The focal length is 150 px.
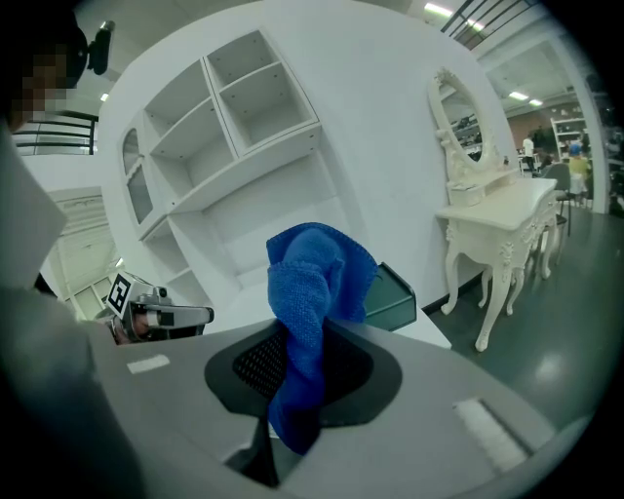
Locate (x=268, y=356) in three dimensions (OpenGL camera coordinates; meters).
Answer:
(-0.024, -0.065, -0.074)

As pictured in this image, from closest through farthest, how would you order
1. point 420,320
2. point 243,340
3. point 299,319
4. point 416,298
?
point 243,340
point 299,319
point 420,320
point 416,298

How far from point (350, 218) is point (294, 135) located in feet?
1.285

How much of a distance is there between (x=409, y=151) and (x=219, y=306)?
123.1 cm

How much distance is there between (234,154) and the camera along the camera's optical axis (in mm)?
414

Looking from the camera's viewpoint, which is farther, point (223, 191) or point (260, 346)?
point (223, 191)

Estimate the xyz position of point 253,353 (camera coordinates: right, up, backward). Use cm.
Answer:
(-2.9, -5.3, -6.2)

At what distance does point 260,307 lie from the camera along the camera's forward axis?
543mm

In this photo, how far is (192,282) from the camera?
70.0 centimetres

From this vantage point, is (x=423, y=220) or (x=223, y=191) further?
(x=423, y=220)

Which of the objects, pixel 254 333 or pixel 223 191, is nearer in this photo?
pixel 254 333

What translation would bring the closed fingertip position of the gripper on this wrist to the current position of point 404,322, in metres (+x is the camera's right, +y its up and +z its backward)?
(0.193, -0.096, -0.138)

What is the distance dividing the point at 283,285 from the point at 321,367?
7.0cm

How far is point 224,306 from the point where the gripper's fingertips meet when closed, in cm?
71.6

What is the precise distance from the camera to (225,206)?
72.1 cm

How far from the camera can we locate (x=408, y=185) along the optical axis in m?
0.663

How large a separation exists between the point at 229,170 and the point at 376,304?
580 millimetres

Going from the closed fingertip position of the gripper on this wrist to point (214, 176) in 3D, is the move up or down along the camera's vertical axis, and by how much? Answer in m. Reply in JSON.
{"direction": "up", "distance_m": 0.299}

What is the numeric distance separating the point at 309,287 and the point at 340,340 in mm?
38

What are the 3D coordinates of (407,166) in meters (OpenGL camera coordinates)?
(0.506, 0.422, -0.631)

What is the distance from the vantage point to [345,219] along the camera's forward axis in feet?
2.346

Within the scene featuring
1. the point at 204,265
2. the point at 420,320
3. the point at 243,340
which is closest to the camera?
the point at 243,340

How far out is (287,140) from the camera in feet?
1.364

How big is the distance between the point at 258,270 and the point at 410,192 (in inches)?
36.66

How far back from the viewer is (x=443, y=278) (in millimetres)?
815

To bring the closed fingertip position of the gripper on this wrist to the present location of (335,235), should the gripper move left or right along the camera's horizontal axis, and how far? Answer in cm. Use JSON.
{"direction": "right", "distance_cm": 2.8}

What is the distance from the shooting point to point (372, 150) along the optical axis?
0.624 meters
